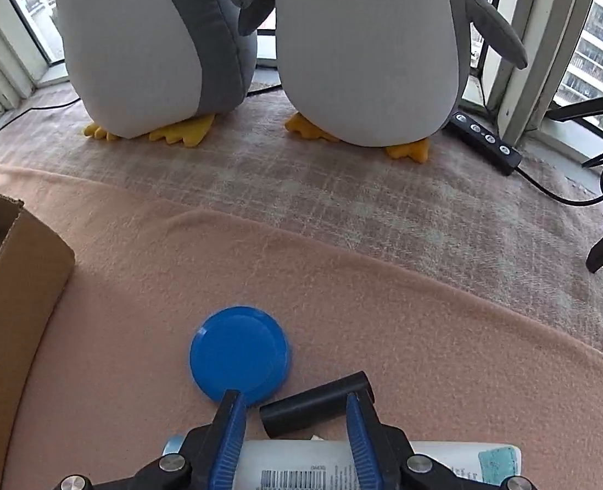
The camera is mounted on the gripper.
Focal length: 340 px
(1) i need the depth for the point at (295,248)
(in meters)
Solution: 0.195
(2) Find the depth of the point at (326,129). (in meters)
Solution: 0.229
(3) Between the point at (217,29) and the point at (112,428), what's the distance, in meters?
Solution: 0.265
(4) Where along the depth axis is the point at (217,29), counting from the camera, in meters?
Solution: 0.202
